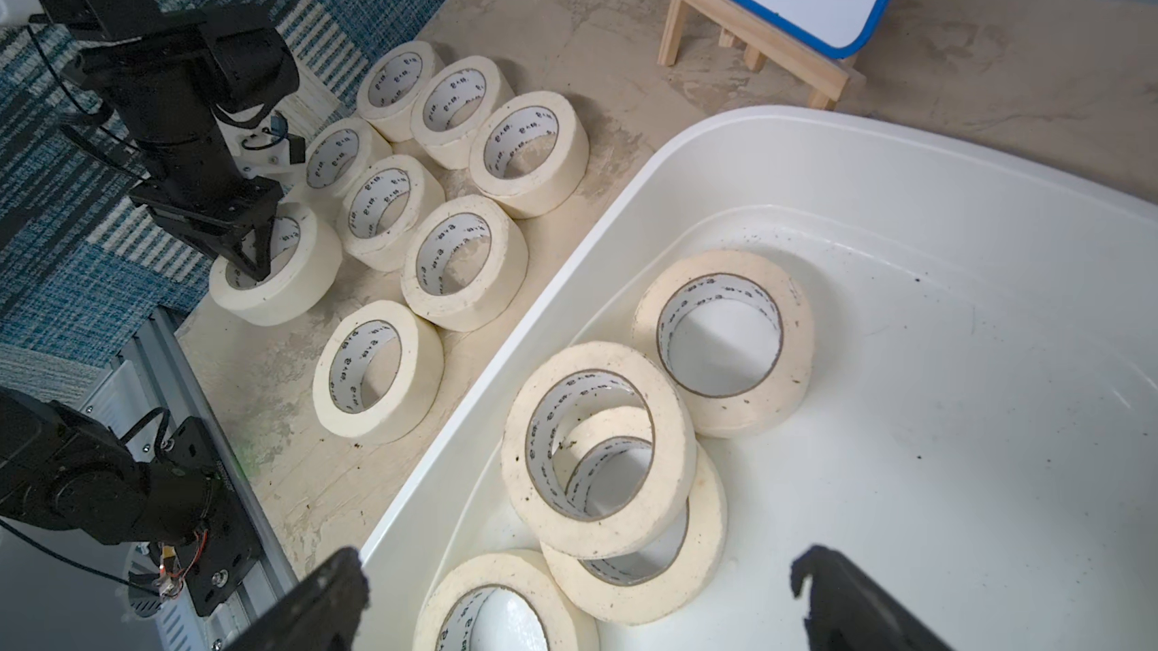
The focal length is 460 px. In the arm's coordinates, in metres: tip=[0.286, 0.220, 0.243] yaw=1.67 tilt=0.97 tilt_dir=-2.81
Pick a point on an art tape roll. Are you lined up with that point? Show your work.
Art tape roll: pixel (718, 275)
Going straight down, the gripper lands at: (701, 574)
Offset right in the picture ≈ 0.031 m
Offset up in the picture ≈ 0.174 m
Picture right, in the arm's axes = (cos(yaw), sin(yaw)) = (cos(1.67), sin(1.67)) = (-0.099, 0.995)
Picture up, in the arm's axes = (-sin(yaw), cos(yaw)) = (-0.995, -0.099)
Move = offset right * picture right + offset up * picture up = 0.031 * (-0.099, 0.995) + 0.174 * (-0.995, -0.099) = (-0.176, 0.014) m
Target = tip + move = (0.286, 0.220) + (-0.176, 0.014) = (0.110, 0.234) m
Distance to move = sqrt((-0.176)^2 + 0.014^2) = 0.177 m
Lined up (within 0.02 m)? 0.177 >= 0.02, so no
